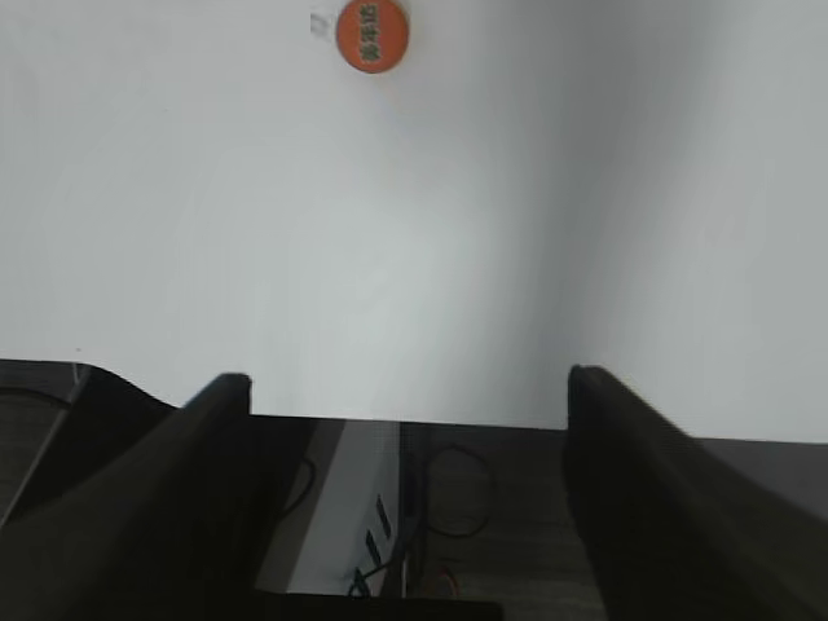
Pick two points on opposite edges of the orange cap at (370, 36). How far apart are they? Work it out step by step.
Actual size ≈ 2.8 cm
Edge pixels: (337, 36), (408, 36)
Apparent size = 408 - 337 = 71 px
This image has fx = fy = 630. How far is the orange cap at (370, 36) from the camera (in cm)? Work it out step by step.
Depth = focal length × actual size / apparent size = 630 × 2.8 / 71 = 24.8 cm
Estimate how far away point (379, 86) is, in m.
0.269
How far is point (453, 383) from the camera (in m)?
0.309
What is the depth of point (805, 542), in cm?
6.7
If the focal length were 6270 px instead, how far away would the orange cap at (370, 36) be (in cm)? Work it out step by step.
Depth = focal length × actual size / apparent size = 6270 × 2.8 / 71 = 247.3 cm
